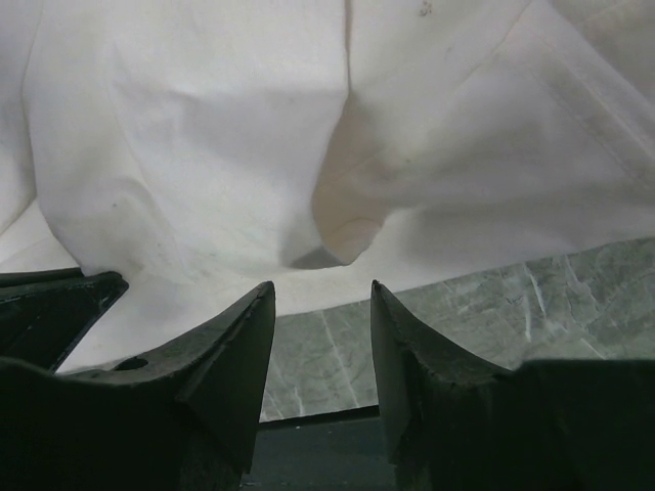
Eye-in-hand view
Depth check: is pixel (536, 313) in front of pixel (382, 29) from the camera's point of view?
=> No
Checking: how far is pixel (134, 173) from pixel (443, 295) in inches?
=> 6.1 in
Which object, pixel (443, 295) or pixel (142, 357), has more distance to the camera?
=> Pixel (443, 295)
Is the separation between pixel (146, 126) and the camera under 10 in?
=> Yes
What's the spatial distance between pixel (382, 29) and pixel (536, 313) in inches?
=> 4.8 in
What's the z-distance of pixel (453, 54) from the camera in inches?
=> 4.7 in
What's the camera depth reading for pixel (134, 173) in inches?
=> 7.6 in
